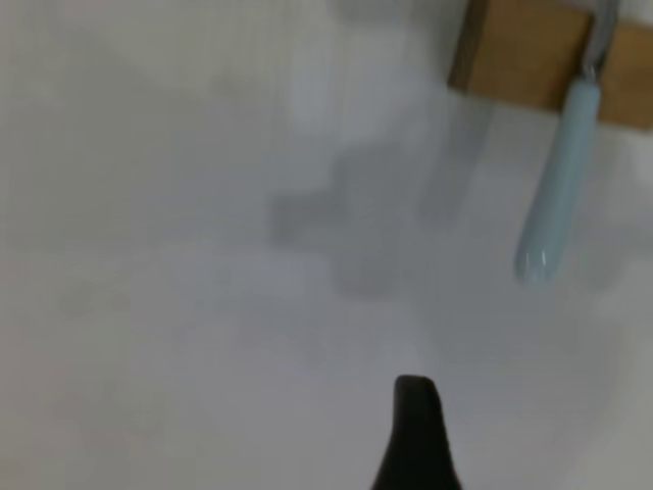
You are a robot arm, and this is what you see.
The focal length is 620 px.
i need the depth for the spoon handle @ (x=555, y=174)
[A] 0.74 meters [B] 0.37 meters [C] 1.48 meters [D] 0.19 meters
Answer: D
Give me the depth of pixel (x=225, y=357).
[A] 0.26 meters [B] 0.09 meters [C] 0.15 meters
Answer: A
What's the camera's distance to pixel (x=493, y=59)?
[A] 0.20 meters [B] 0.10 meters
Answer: A
